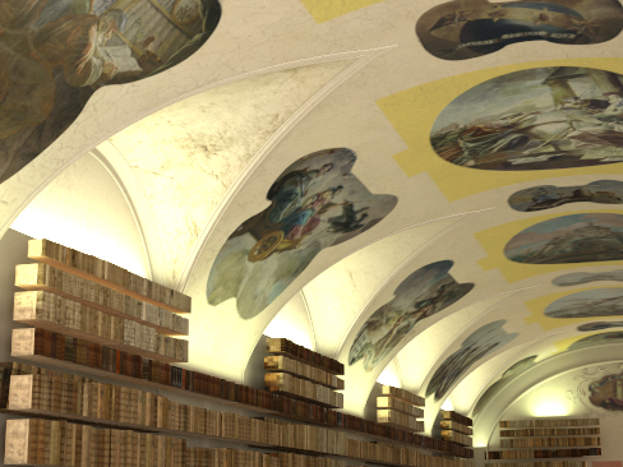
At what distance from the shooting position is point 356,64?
13.9 metres

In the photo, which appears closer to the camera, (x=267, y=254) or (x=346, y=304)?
(x=267, y=254)

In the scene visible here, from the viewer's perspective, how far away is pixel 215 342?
17807 mm

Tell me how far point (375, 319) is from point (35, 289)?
12466mm

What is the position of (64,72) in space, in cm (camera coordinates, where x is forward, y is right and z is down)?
(1130, -243, -159)

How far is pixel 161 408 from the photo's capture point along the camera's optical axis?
578 inches

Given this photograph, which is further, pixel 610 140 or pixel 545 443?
pixel 545 443

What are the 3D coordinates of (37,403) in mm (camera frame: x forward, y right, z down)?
(11840, -2842, 1774)

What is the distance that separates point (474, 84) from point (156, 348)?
547 cm

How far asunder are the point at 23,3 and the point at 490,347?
82.5ft

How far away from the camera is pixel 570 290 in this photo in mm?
29381

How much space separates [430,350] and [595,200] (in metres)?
10.2

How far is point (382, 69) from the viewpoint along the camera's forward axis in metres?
14.2

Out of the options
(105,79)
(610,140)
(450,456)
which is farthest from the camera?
(450,456)

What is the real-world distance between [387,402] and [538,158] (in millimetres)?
10002

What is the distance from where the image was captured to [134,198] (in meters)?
15.8

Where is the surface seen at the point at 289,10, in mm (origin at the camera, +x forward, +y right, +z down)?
(12236, -236, -2390)

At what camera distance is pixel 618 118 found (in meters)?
16.4

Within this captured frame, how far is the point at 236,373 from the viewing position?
18863 mm

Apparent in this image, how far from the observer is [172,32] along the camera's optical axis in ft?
38.6

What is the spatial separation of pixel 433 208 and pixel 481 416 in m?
21.2

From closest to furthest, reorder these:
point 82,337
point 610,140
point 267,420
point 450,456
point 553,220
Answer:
1. point 82,337
2. point 610,140
3. point 267,420
4. point 553,220
5. point 450,456

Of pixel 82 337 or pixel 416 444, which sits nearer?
pixel 82 337
